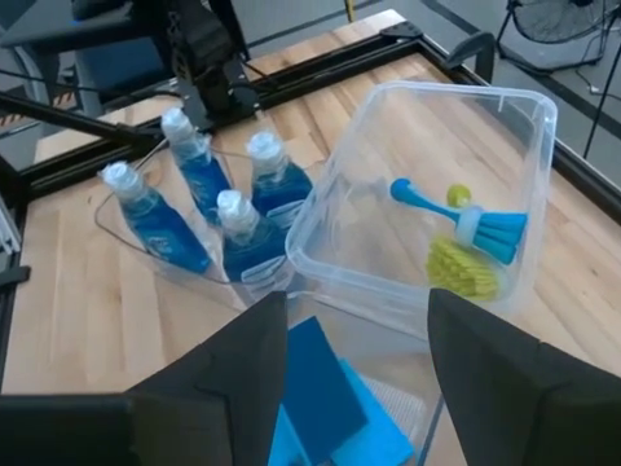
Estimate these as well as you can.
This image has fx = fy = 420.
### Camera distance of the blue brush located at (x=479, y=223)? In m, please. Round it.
0.30 meters

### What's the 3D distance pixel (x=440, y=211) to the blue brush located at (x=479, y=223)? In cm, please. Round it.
9 centimeters

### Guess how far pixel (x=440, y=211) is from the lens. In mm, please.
389 millimeters

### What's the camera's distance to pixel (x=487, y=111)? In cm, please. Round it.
43 centimeters

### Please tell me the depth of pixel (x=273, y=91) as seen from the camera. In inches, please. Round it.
29 inches

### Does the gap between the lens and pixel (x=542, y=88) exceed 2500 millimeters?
Nope

